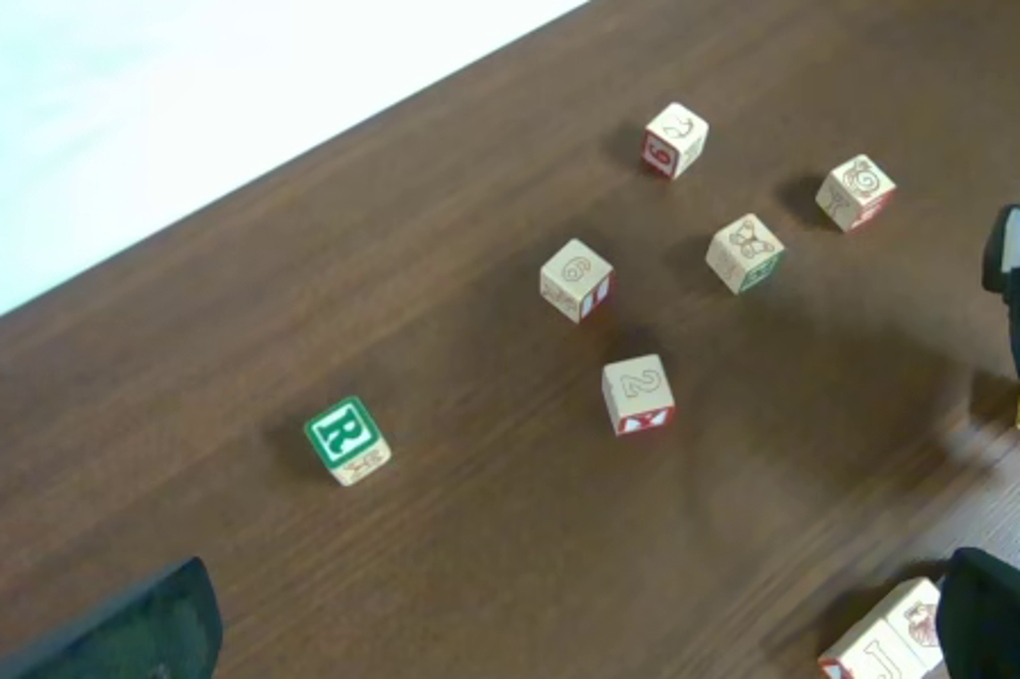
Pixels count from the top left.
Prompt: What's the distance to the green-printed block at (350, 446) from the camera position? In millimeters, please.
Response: 369 mm

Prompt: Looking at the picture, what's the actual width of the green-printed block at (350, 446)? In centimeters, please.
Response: 3.0 cm

